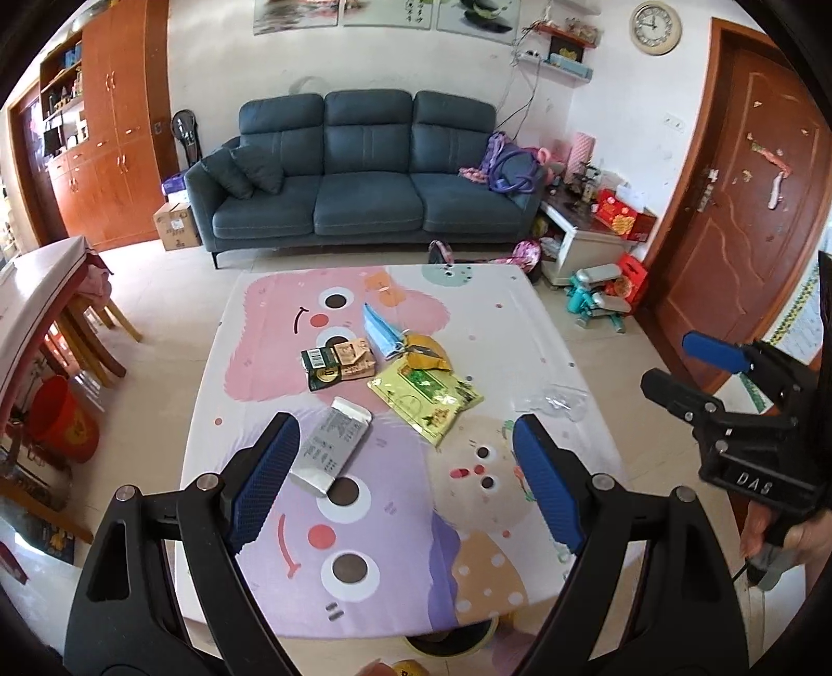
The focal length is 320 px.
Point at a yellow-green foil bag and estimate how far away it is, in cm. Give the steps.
Location: (424, 392)
Edge pixels: (394, 361), (454, 418)
Apparent span = sqrt((454 - 394)**2 + (418 - 361)**2) = 83 px
True span ~ 12.1 cm
Depth = focal length * true span / apparent span = 320 * 12.1 / 83 = 46.7 cm
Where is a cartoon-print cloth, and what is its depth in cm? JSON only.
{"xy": [364, 546], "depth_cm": 31.4}
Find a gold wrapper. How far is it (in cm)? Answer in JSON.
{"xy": [427, 351], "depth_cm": 47.8}
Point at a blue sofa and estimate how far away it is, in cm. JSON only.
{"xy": [364, 171], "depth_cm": 193.2}
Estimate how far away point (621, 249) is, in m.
1.658
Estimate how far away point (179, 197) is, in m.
1.729
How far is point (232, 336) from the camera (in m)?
0.524
